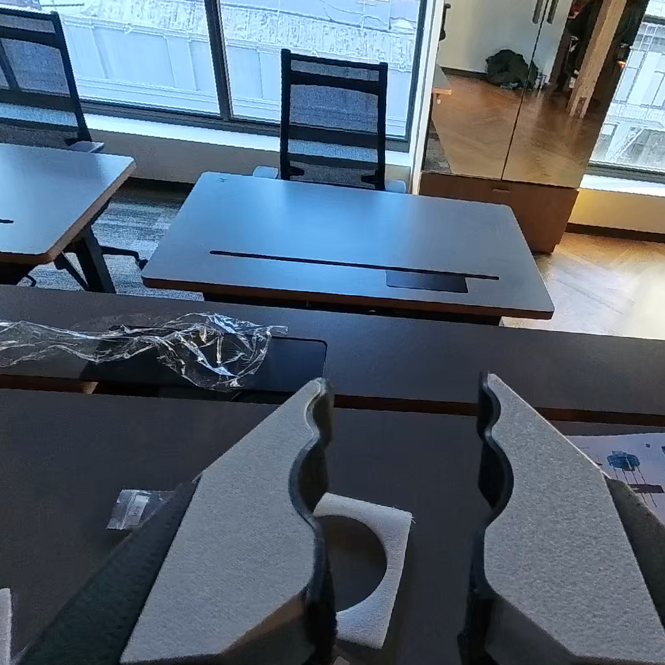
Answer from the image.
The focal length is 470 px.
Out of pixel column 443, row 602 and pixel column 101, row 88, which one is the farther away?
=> The more distant is pixel column 101, row 88.
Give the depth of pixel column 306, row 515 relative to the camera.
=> I'd estimate 8.7 centimeters.
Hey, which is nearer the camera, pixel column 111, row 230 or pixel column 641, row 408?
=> Pixel column 641, row 408, by the look of it.
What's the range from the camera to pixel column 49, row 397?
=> Around 52.8 centimeters.
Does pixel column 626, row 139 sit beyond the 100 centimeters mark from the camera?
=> Yes
